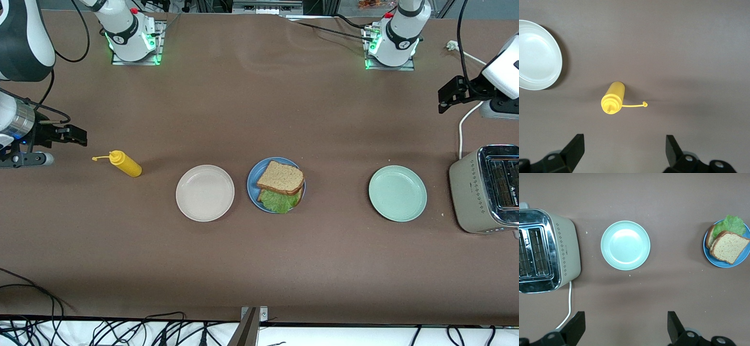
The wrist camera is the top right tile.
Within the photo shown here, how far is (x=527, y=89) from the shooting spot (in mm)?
426

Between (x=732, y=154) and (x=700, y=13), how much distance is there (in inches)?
19.69

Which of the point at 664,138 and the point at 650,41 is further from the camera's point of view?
the point at 664,138

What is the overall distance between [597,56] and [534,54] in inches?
7.41

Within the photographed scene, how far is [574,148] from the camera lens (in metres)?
0.125

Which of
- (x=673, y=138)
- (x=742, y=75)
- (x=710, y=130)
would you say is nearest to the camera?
(x=673, y=138)

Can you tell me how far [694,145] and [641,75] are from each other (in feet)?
1.049

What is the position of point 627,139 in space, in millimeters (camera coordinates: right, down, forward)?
(-27, 186, 496)

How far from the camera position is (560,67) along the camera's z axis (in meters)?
0.412

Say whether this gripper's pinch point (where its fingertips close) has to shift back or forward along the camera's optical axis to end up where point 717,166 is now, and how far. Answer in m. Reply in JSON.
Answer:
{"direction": "back", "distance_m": 0.070}

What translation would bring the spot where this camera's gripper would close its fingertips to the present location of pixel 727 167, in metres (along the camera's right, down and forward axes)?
(0.072, -0.006, -0.071)

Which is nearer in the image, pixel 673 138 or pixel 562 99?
pixel 673 138

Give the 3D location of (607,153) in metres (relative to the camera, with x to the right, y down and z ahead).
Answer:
(-0.106, 0.247, 0.514)

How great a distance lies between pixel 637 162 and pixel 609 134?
15.6cm

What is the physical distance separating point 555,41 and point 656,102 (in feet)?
1.147

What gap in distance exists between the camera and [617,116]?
474 mm

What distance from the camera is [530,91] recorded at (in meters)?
0.456

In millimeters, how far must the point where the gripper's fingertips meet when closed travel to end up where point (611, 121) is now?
328

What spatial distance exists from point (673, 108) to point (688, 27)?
25.3 cm

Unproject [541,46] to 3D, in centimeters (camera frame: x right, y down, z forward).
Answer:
(-27.7, -12.0, 41.0)

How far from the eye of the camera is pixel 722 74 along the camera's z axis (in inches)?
16.91

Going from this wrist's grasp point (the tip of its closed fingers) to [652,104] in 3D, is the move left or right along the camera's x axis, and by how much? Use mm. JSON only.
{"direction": "right", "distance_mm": 69}

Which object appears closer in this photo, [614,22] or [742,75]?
[614,22]

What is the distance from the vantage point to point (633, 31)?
400 mm

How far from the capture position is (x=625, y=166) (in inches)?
20.83

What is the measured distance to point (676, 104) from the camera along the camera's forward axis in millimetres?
458

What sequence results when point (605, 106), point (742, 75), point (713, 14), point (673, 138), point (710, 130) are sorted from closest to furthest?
1. point (673, 138)
2. point (605, 106)
3. point (713, 14)
4. point (742, 75)
5. point (710, 130)
